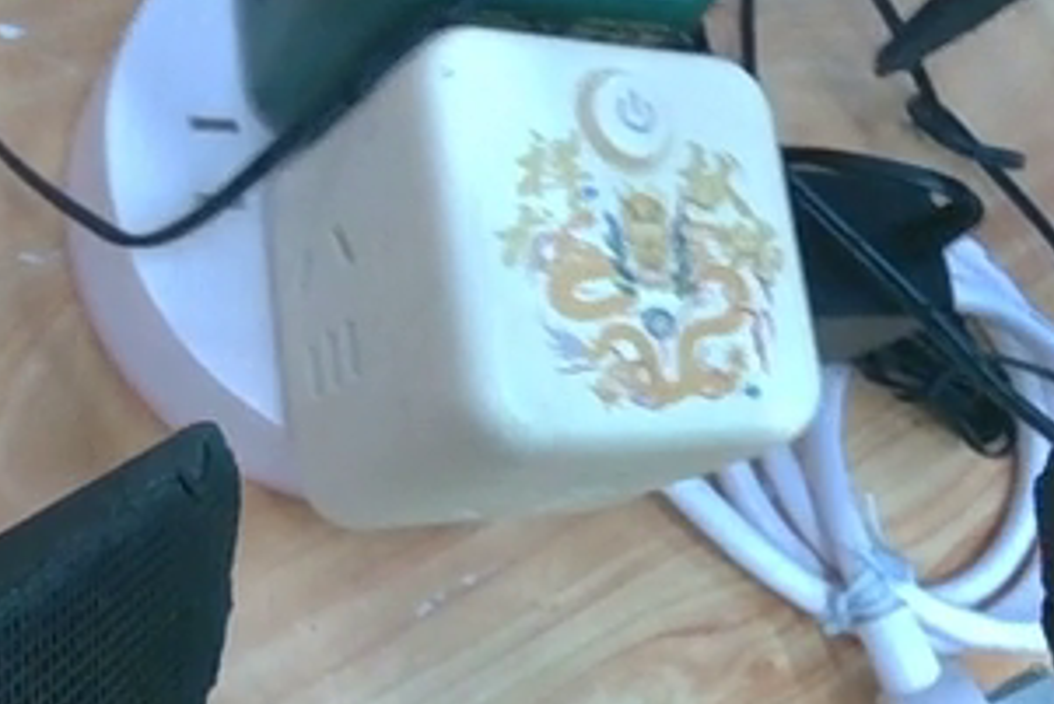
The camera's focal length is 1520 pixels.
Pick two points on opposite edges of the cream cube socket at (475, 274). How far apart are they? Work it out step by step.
Real size: about 7.4 cm
Edge pixels: (276, 295), (791, 241)
Apparent size = sqrt((791 - 276)^2 + (295 - 241)^2) = 518 px
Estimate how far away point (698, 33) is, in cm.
22.2
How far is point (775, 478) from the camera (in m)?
0.296
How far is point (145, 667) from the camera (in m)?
0.122
